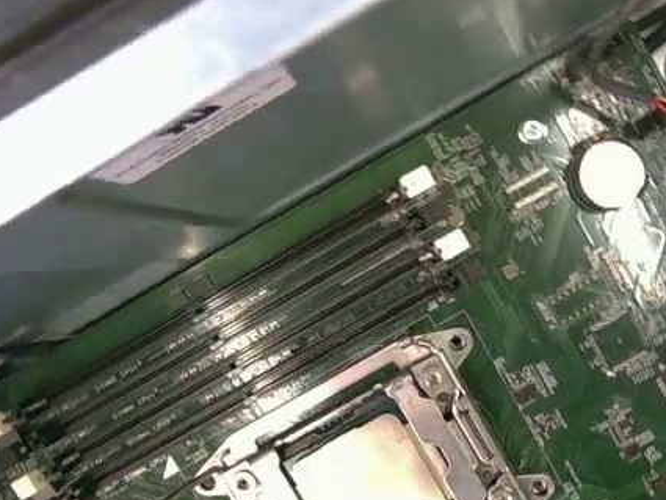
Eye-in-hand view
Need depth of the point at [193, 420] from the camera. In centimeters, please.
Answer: 20.5 cm
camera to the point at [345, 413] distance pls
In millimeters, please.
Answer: 198 mm
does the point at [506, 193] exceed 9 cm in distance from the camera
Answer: Yes
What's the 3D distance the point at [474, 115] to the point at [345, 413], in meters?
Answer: 0.104 m
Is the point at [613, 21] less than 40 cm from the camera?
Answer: Yes
